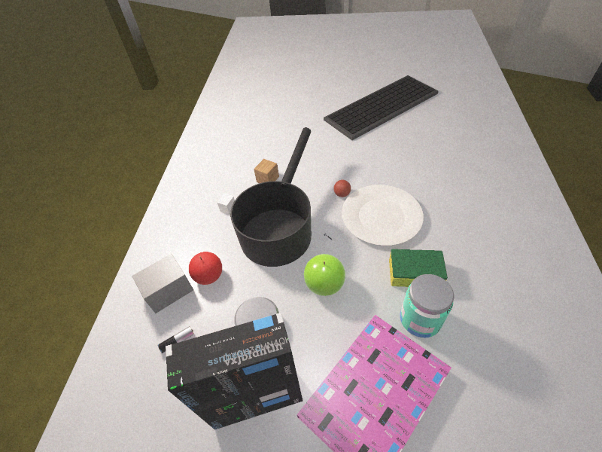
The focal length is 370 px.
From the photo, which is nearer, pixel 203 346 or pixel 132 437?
pixel 203 346

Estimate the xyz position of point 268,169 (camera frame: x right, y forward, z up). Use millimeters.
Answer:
(-82, 928, 141)

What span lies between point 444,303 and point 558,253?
0.356 meters

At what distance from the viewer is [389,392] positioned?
23.84 inches

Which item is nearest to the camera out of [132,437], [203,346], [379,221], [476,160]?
[203,346]

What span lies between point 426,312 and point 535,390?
0.224 m

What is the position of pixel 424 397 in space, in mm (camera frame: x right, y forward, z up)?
(199, 597, -277)

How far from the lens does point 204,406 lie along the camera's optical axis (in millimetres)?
507

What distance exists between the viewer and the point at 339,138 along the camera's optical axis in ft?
3.485

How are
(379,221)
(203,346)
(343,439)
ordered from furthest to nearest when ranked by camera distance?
(379,221), (343,439), (203,346)

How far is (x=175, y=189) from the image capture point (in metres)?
0.973

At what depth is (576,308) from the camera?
27.43 inches

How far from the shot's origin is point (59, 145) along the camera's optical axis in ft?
7.475

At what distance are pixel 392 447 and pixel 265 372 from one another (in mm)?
247

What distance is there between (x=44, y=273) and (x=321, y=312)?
5.006ft

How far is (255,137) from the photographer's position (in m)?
1.092

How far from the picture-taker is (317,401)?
0.604m

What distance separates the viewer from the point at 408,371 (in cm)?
62.5

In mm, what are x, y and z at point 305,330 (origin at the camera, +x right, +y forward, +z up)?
(9, 704, -199)

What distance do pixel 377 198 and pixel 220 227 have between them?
0.386m

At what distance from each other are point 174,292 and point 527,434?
2.157 ft

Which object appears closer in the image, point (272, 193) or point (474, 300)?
point (474, 300)
